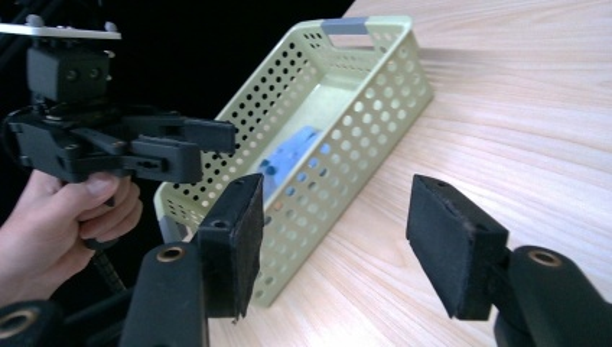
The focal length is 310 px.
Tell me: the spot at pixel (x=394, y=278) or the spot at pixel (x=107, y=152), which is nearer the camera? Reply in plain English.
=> The spot at pixel (x=107, y=152).
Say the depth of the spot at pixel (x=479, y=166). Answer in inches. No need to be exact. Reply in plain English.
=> Close to 10 inches.
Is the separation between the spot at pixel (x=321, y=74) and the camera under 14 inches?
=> No
